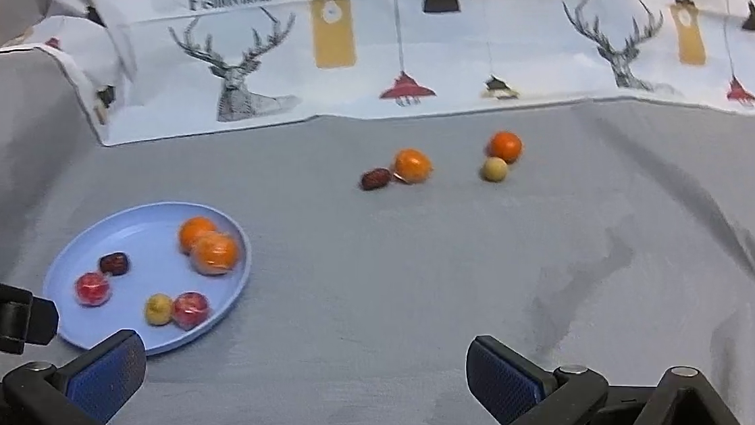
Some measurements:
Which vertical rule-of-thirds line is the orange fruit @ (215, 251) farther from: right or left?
right
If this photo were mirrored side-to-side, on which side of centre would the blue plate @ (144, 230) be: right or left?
right
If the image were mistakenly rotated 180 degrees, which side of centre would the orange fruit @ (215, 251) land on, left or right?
right
